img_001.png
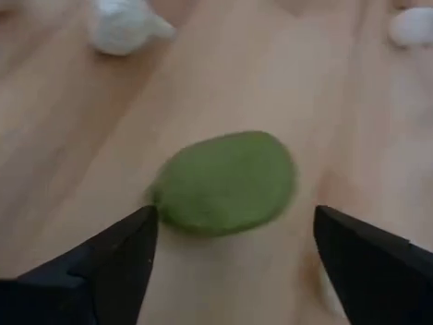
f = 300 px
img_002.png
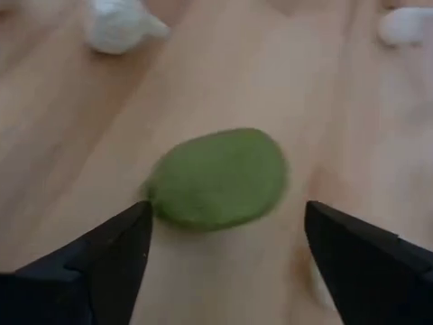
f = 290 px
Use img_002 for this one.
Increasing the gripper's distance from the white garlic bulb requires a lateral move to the right.
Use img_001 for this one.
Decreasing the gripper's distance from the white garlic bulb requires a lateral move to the left.
